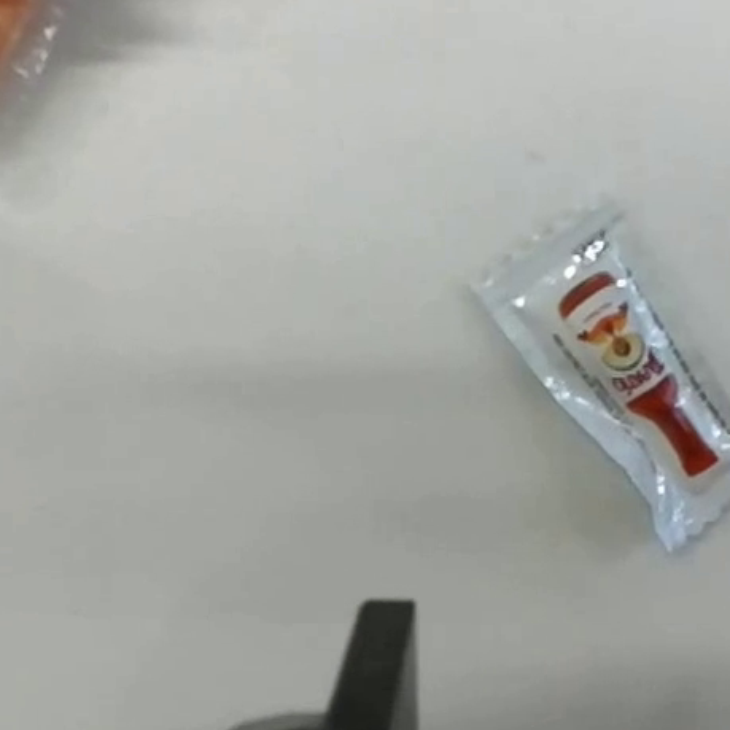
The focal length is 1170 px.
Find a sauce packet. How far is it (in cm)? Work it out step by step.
Pixel: (627, 377)
Opposite edges: (573, 416), (680, 342)
Apparent size = √((680 − 573)² + (416 − 342)²) = 130 px
Real size ≈ 3.3 cm
Depth = focal length × real size ÷ apparent size = 1170 × 3.3 ÷ 130 = 29.7 cm
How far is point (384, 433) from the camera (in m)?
0.29
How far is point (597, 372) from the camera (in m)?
0.29
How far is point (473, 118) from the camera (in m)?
0.26
